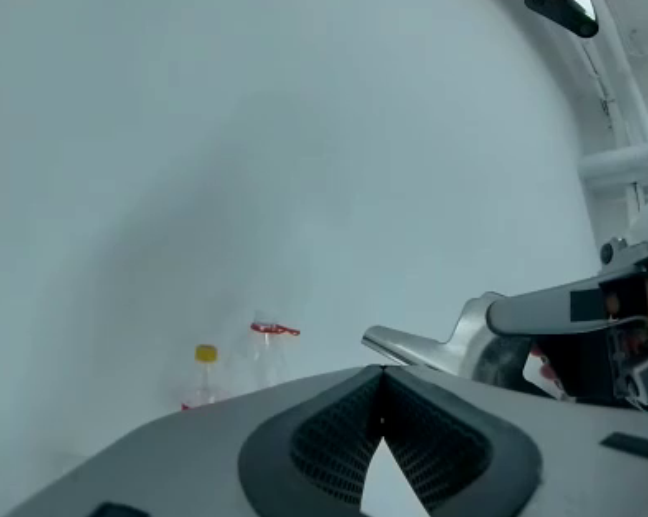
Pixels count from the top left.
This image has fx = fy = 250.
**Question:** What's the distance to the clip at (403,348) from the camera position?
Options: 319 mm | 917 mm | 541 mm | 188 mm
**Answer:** 188 mm

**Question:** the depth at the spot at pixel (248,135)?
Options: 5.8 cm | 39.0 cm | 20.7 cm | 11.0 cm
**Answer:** 39.0 cm

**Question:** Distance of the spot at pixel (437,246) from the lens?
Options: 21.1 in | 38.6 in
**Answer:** 21.1 in

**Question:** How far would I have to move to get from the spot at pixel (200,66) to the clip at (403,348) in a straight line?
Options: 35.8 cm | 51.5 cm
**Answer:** 51.5 cm

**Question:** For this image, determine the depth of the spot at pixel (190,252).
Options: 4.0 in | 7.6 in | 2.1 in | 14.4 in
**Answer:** 14.4 in

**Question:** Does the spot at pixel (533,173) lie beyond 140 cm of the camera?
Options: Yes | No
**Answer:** No

